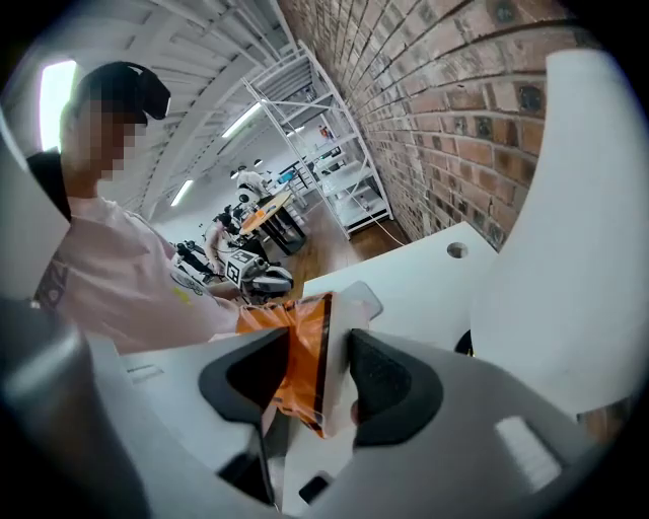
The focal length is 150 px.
* **distance from camera to the point at (430, 173) (inches):** 18
* **depth of the orange plastic-wrapped tissue pack (inches):** 4
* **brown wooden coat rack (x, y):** Not in the image.
